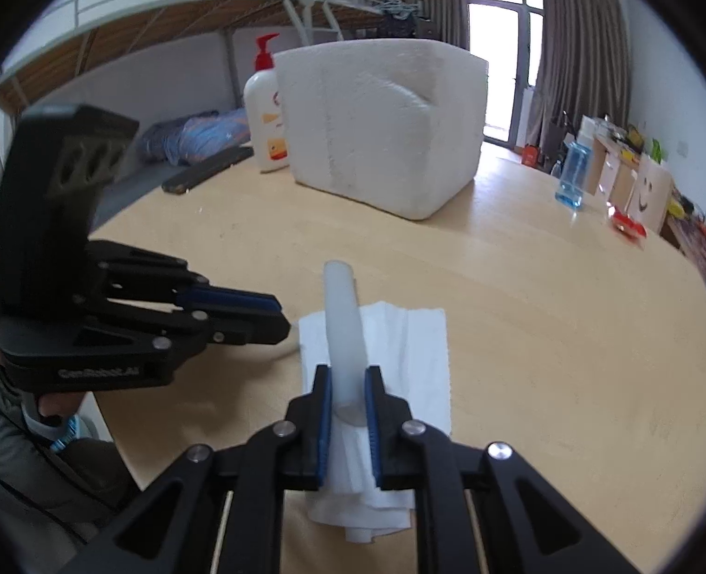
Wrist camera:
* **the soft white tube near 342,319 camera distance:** 15.2 cm
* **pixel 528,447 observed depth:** 10.8 cm
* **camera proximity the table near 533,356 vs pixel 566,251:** The table near 533,356
